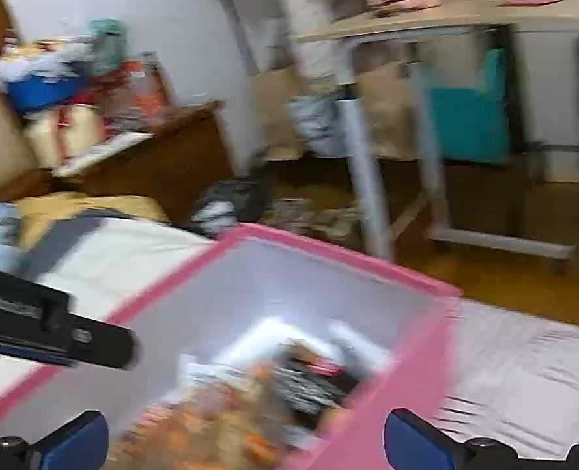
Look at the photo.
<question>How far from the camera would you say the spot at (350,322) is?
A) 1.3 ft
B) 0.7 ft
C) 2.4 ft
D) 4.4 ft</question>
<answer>A) 1.3 ft</answer>
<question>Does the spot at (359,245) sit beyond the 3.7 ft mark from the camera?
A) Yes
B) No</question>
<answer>A) Yes</answer>
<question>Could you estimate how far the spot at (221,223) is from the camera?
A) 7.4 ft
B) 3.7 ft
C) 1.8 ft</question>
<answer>B) 3.7 ft</answer>
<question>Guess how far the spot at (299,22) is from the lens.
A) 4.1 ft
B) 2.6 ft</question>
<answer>A) 4.1 ft</answer>
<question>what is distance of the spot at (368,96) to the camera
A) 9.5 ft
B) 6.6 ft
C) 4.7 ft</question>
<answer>C) 4.7 ft</answer>
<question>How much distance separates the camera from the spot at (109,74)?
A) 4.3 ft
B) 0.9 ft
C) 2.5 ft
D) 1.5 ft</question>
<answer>A) 4.3 ft</answer>
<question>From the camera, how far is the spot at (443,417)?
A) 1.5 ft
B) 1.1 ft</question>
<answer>B) 1.1 ft</answer>
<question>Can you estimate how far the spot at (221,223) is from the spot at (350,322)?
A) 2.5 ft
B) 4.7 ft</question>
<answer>A) 2.5 ft</answer>
